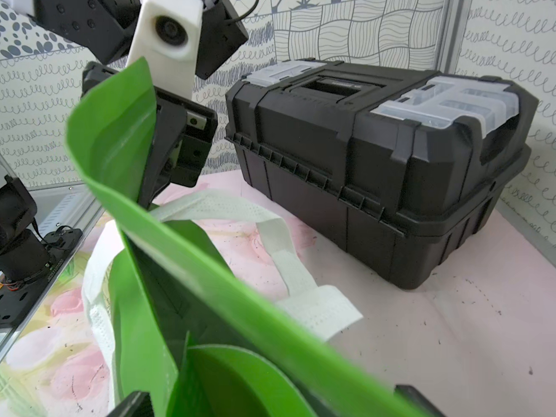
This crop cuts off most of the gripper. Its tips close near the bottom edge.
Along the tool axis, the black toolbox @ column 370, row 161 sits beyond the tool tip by 23.5 centimetres.
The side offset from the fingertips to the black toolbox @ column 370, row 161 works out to 10.3 centimetres right.
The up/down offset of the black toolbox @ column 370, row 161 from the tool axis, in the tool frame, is 2.6 centimetres up.
